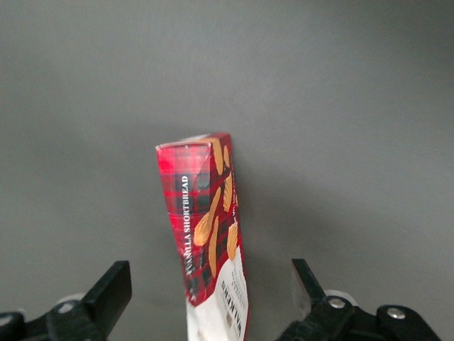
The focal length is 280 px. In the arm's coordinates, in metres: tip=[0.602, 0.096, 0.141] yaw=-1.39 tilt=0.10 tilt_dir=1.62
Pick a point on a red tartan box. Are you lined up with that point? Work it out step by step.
Red tartan box: at (196, 165)
Going straight down, the gripper lands at: (227, 211)
Offset right in the image ≈ -0.015 m
Offset up in the image ≈ 0.053 m
Image right, in the arm's axes = (cos(yaw), sin(yaw)) = (cos(-1.39), sin(-1.39)) = (0.180, -0.984)
Image up, in the arm's axes = (-sin(yaw), cos(yaw)) = (0.984, 0.180)
Move = offset right × image right + offset up × image up = -0.015 × (0.180, -0.984) + 0.053 × (0.984, 0.180) = (0.049, 0.024) m
Target = tip + move = (0.602, 0.096) + (0.049, 0.024) = (0.651, 0.120) m
Length of the move = √(0.049² + 0.024²) = 0.055 m
Lined up (within 0.02 m)? 0.055 ≥ 0.02, so no
